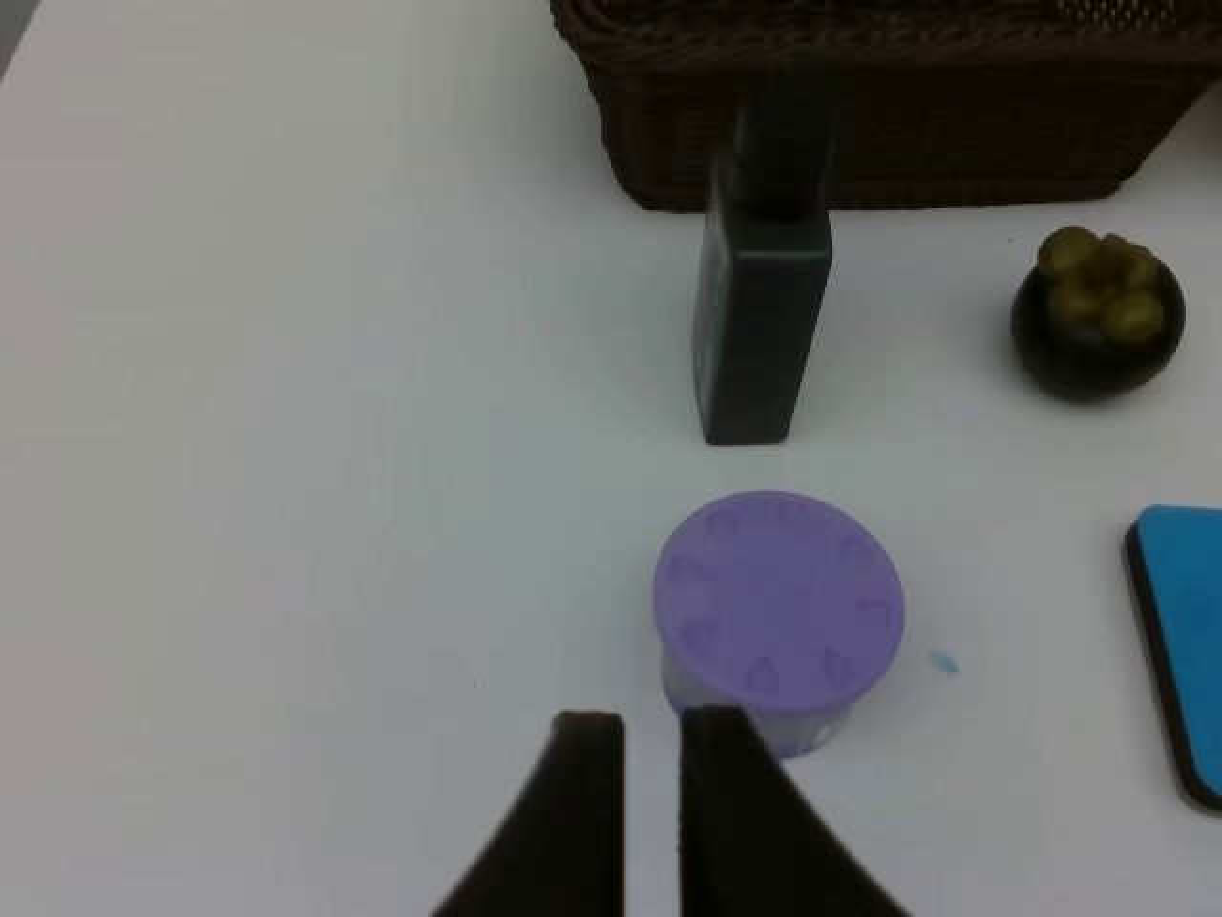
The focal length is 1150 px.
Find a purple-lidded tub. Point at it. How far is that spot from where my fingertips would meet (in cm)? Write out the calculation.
Where the fingertips would meet: pixel (653, 748), depth ≈ 12.4 cm
Purple-lidded tub: pixel (778, 600), depth ≈ 35.0 cm
Forward = object depth - fingertip depth = 35.0 - 12.4 = 22.6 cm
Right of the fingertips ≈ 4.4 cm
Down from the fingertips ≈ 1.1 cm
Total distance = √(forward² + right² + down²) = √(22.6² + 4.4² + 1.1²) = 23.1 cm
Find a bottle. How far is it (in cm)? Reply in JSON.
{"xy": [766, 262], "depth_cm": 36.9}
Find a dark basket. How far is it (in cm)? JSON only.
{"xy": [974, 104], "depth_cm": 46.6}
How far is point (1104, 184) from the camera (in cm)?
52.0
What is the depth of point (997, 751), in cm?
38.0
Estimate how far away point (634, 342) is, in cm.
48.1
